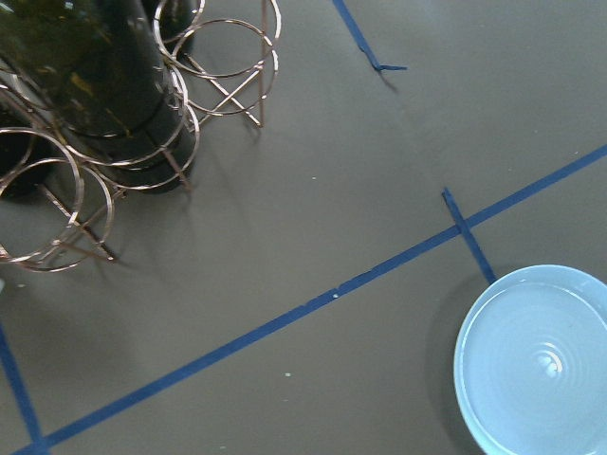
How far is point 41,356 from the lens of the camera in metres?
0.333

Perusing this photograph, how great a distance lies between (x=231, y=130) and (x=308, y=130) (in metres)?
0.068

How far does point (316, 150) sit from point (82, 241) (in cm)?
20.8

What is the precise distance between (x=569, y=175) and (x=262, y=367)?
1.108 ft

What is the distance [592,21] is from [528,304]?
0.315 metres

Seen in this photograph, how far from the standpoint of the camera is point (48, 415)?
0.327 metres

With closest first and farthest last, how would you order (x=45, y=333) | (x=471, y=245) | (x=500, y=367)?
(x=45, y=333)
(x=500, y=367)
(x=471, y=245)

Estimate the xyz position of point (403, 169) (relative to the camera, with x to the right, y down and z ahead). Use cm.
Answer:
(9.1, -5.6, 40.2)

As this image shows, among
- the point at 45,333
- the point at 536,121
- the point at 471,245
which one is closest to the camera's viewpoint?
the point at 45,333

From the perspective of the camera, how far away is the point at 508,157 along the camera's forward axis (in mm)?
418

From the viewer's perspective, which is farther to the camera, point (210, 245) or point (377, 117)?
point (377, 117)

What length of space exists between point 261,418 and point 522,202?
0.987 ft

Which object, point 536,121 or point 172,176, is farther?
point 536,121

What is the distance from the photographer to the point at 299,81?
0.404 metres

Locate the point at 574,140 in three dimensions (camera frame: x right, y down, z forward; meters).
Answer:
(0.264, -0.087, 0.430)

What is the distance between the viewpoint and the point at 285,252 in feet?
1.226

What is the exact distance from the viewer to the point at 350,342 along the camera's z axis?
36.7 cm

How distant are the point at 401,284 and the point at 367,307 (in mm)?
37

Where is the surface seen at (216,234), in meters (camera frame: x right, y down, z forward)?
(-0.073, 0.004, 0.368)

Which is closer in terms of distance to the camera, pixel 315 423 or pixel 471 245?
pixel 315 423

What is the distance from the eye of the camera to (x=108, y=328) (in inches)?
13.53

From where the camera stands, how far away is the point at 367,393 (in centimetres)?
36.2

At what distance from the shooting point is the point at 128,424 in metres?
0.333
